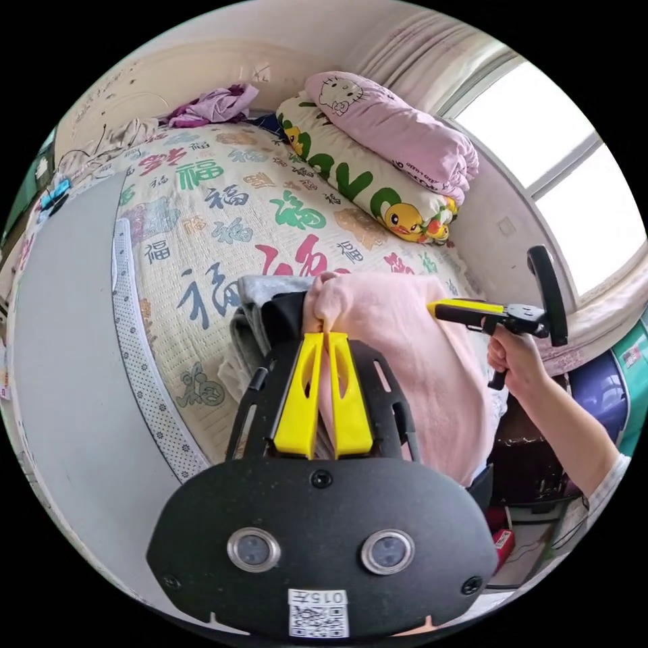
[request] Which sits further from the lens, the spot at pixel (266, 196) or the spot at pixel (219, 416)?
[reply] The spot at pixel (266, 196)
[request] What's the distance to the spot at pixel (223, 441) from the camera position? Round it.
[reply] 19 cm
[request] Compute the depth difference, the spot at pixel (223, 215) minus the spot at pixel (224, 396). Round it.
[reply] 10 cm
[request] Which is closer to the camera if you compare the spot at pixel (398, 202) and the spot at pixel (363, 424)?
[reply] The spot at pixel (363, 424)
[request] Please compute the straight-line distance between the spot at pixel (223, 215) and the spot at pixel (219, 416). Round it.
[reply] 37 cm
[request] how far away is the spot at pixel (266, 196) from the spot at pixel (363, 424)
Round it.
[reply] 50 cm
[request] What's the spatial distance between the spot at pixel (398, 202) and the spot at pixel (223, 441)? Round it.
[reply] 67 cm
